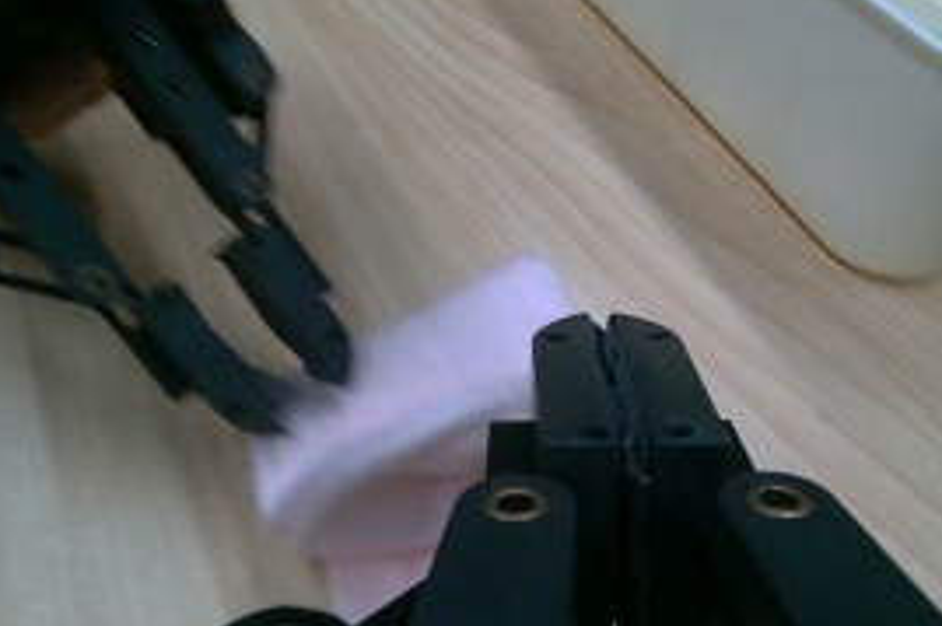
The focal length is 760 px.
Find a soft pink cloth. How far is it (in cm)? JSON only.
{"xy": [369, 470], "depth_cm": 15.9}
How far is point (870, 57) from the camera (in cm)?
18.9
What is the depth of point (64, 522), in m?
0.171
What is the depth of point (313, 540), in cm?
16.4
